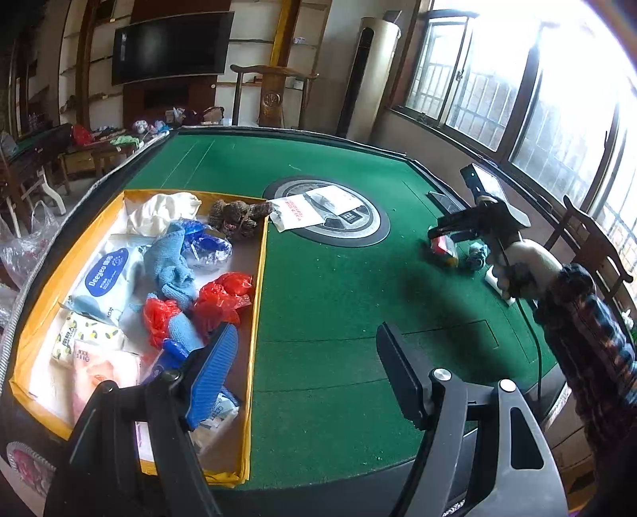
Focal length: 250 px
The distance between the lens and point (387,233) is 39.9 centimeters.
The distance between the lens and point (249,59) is 173.0 centimeters.
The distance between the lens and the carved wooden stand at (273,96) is 106.1 centimeters.
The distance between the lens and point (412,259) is 36.1 centimeters.
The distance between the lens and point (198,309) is 18.8 centimeters.
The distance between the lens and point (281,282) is 27.4 centimeters.
